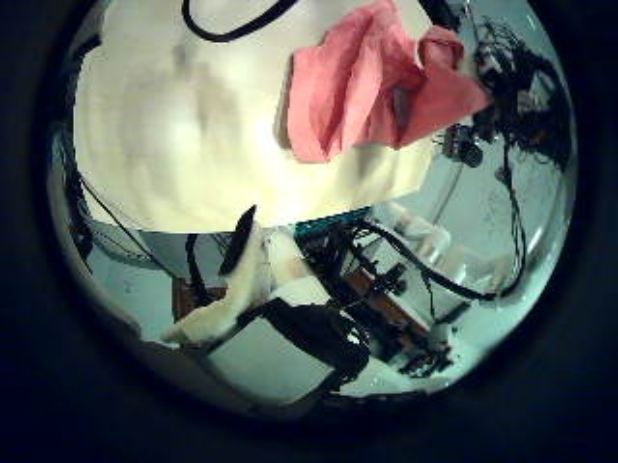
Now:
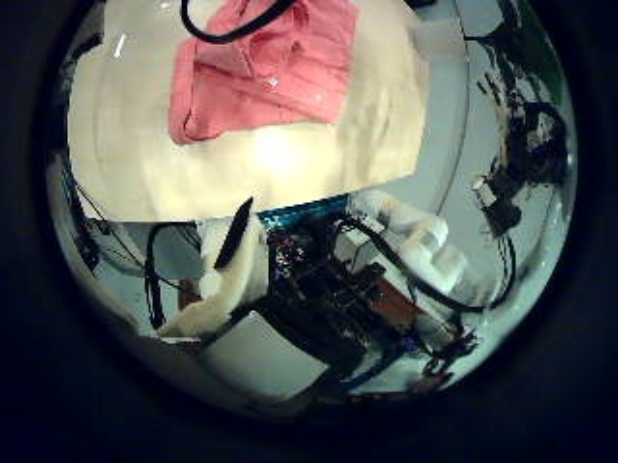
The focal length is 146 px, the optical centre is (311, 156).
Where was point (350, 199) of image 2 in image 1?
[370, 211]
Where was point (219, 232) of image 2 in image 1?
[278, 241]
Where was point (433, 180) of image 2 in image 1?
[430, 196]
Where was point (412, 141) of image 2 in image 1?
[422, 163]
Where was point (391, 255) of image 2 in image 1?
[414, 256]
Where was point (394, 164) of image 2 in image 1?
[407, 182]
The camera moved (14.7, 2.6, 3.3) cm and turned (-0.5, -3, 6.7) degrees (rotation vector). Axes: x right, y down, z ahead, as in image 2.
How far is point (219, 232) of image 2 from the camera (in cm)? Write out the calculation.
Match in image 1: (278, 241)
Lens distortion: too large to triangulate
Estimated depth ≈ 23.2 cm
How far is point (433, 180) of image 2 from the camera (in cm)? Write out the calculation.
Match in image 1: (430, 196)
Lens distortion: too large to triangulate
Estimated depth ≈ 87.3 cm
